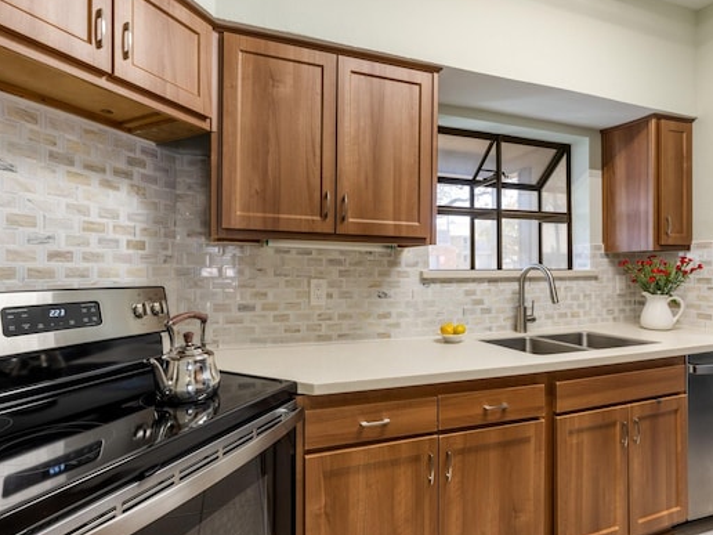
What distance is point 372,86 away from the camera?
1.77m

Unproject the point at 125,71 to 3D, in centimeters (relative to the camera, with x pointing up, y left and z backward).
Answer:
(56, 66, -123)

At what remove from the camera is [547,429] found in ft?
5.52

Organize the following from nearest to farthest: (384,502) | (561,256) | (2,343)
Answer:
(2,343) < (384,502) < (561,256)

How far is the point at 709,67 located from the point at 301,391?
291 centimetres

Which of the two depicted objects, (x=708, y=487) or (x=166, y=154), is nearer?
(x=166, y=154)

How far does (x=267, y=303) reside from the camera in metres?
1.94

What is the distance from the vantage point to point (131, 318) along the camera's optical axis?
1447 mm

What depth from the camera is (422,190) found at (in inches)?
72.8

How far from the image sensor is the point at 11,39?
989 mm

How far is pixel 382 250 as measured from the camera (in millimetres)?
2154

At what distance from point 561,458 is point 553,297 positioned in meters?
0.71

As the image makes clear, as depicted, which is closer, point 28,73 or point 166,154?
point 28,73

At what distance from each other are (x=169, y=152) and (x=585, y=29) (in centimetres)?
207

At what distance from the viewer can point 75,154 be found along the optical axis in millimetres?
1424

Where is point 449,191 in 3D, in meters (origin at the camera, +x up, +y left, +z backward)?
(0.44, -0.54, -2.54)

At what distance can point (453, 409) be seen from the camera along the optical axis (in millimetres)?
1511

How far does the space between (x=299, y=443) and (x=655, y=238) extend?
2324 millimetres

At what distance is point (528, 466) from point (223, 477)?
1.16m

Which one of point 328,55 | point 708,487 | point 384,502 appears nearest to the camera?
point 384,502

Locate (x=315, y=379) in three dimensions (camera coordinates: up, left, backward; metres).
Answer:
(-0.36, 0.13, -1.38)

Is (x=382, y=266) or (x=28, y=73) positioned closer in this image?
(x=28, y=73)

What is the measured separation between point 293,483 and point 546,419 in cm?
99
